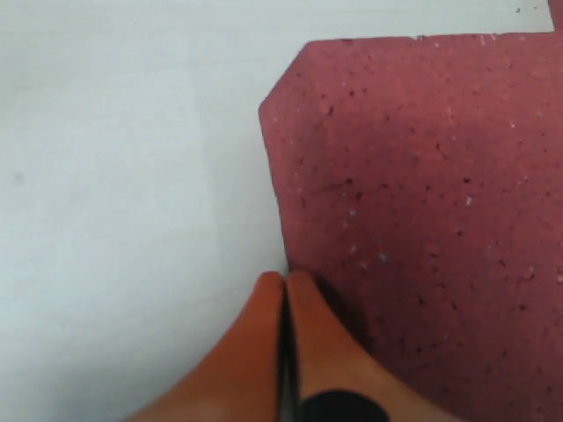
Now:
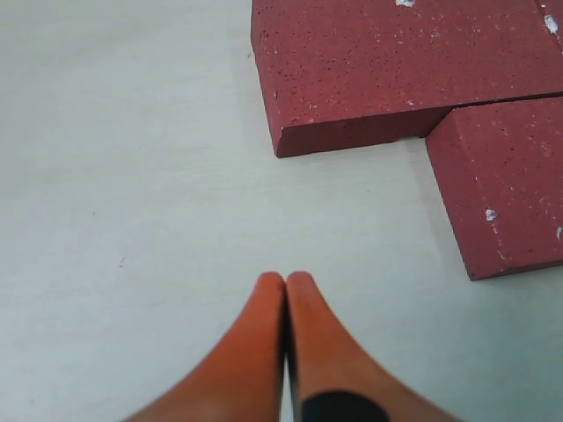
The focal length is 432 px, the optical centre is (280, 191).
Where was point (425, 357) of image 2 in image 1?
out of view
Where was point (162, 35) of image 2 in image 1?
[85, 84]
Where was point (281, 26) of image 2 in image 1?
[472, 145]
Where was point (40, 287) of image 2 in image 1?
out of view
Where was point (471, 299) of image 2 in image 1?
out of view
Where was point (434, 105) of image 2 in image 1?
out of view
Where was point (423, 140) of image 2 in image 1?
out of view
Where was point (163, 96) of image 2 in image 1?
[98, 289]
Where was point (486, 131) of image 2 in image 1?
out of view
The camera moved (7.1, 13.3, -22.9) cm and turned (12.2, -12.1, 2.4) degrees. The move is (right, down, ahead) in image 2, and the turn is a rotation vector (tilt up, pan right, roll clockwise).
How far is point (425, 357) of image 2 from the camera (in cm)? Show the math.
In image 1: out of view, so can't triangulate
Depth ~ 29.9 cm
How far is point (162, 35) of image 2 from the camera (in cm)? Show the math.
In image 1: (85, 84)
Lens distortion: small
Corrected for the turn = (85, 84) rotated by (-12.2, 12.1, -2.4) degrees = (188, 188)
Disparity in y = 188 - 35 = 153 px
Pixels from centre = 188 - 191 = -3 px
Depth = (focal length * move down - pixels from centre * move ahead) / disparity = (432 * 13.3 - (-3) * (-22.9)) / 153 = (5745.6 - 68.7) / 153 = 5676.9 / 153 = 37.1 cm
